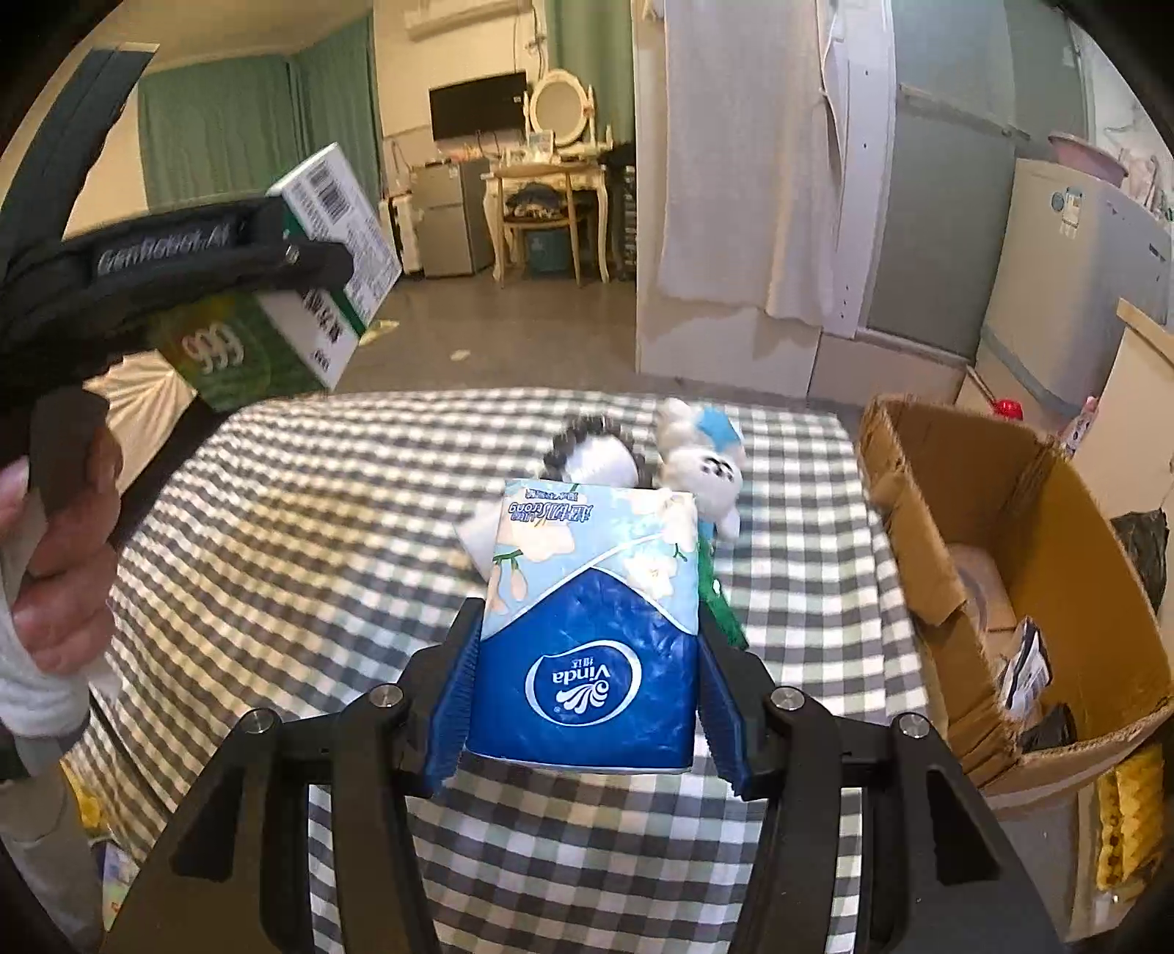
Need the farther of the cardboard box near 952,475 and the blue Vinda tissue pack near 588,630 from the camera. cardboard box
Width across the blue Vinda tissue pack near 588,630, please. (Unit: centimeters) 4.9
